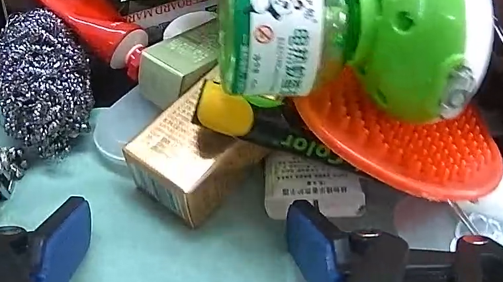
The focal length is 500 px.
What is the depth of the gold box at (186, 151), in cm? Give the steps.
Physical span ≈ 3.8 cm
Edges: (155, 118), (226, 195)
Span in the image = √((226 - 155)² + (195 - 118)²) = 105 px
Distance = focal length × physical span / span in the image = 500 × 3.8 / 105 = 18.1 cm
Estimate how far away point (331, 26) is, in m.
0.124
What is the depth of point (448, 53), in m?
0.117
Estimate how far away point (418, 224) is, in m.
0.158
